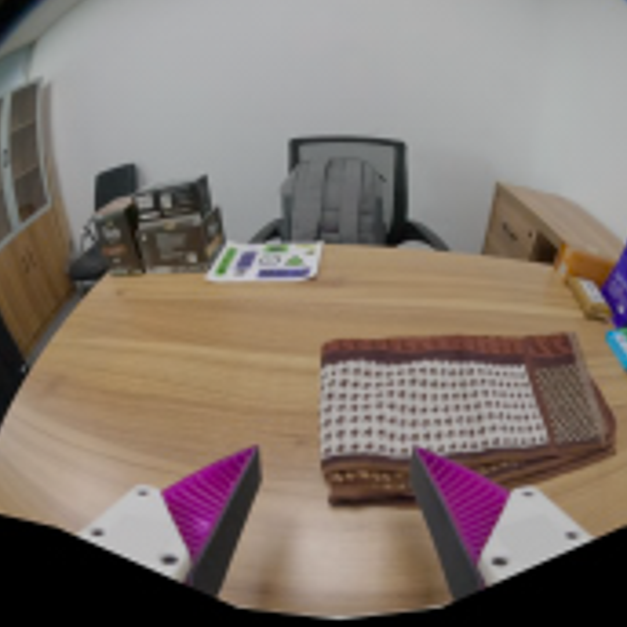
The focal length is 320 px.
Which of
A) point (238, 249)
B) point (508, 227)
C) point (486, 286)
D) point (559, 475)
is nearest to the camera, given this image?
point (559, 475)

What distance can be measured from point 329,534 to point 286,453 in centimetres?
8.9

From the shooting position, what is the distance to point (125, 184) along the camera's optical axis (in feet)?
4.98

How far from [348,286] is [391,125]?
128.7cm

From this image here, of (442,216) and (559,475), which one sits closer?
(559,475)

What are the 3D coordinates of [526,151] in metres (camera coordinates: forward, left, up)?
(1.286, -1.142, 0.924)

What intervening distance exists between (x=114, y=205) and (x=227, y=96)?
3.965 ft

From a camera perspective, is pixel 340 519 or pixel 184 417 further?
pixel 184 417

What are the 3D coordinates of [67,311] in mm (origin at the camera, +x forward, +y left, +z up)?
(1733, 1749, 43)

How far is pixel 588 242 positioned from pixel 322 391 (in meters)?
0.97

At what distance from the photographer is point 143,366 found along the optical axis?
377mm

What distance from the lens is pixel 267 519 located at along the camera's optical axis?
0.23 metres

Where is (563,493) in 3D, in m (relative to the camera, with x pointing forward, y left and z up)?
(0.204, -0.249, -0.181)

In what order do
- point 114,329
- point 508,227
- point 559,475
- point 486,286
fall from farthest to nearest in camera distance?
point 508,227 > point 486,286 > point 114,329 > point 559,475

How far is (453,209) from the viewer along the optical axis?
1.57 m

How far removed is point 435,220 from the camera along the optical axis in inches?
64.16

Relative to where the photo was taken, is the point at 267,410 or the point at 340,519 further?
the point at 267,410

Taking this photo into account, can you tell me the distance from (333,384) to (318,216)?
0.72m

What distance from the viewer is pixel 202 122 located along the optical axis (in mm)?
1395

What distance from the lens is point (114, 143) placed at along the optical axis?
4.710 ft

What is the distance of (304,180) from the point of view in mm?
942

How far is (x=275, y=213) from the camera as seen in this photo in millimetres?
1704

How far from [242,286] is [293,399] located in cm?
24.0
